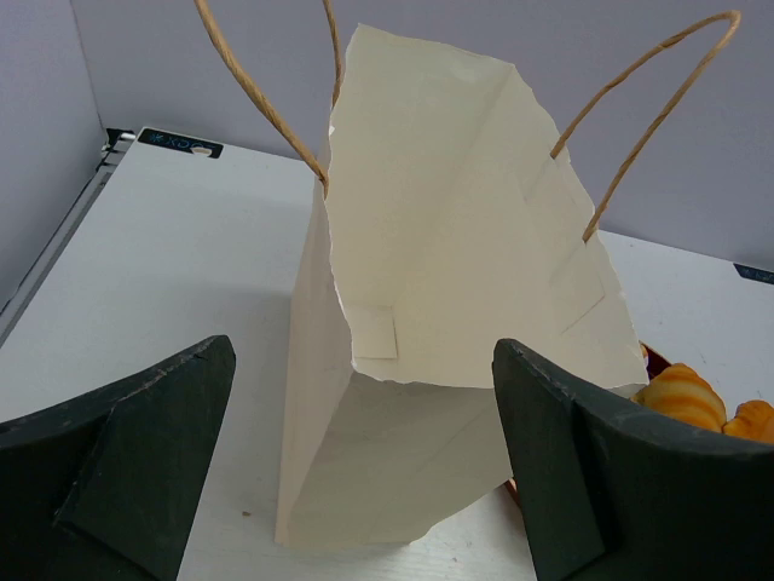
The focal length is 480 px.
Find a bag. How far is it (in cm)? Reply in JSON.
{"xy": [452, 241], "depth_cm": 41.8}
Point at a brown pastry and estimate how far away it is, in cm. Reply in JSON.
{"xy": [679, 393], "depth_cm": 50.3}
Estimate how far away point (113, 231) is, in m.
0.55
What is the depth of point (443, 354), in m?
0.43
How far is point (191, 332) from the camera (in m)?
0.49
